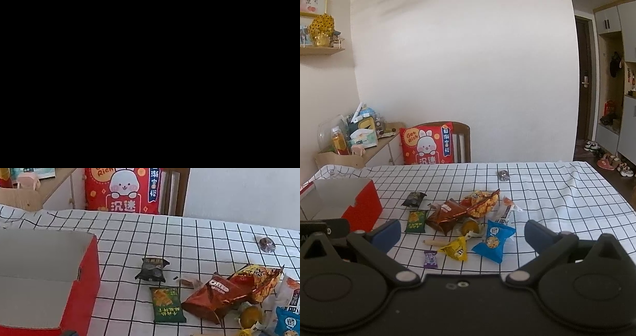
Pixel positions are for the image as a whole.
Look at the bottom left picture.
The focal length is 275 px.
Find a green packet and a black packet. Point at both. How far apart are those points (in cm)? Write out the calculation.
Green packet: at (167, 304), depth ≈ 46.1 cm
Black packet: at (152, 269), depth ≈ 50.9 cm
Difference across the image ≈ 6.5 cm
Depth difference = 50.9 - 46.1 = 4.8 cm
Total distance = √(difference across the image² + depth difference²) = √(6.5² + 4.8²) = 8.1 cm
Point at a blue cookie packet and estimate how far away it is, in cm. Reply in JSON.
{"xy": [292, 328], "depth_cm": 39.3}
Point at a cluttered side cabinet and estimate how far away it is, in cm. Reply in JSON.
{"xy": [14, 198], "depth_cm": 69.4}
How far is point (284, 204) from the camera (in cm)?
136.7
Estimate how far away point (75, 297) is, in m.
0.344
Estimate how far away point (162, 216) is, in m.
0.729
